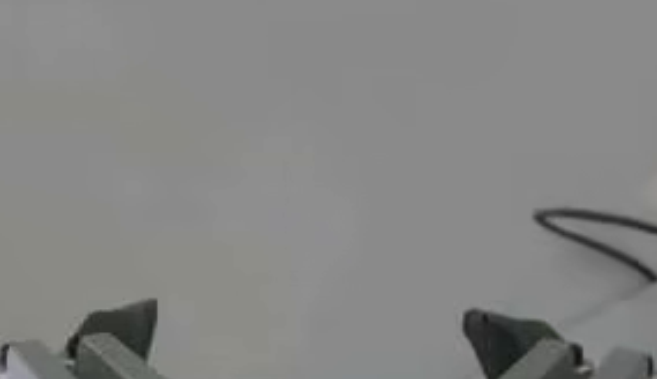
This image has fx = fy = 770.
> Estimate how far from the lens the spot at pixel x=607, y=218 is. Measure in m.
roughly 0.669 m
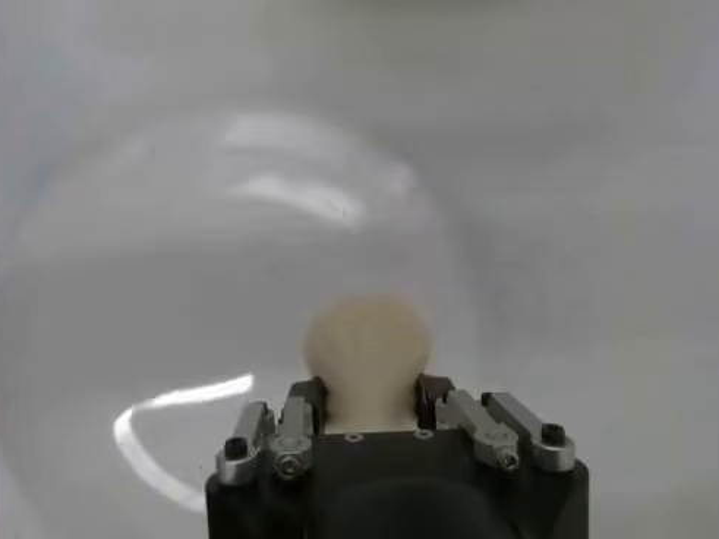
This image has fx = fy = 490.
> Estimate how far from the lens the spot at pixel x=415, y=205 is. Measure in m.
roughly 0.341 m
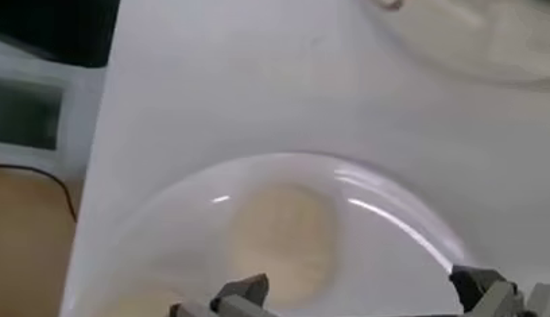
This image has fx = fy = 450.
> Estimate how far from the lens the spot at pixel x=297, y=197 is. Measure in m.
roughly 0.333 m
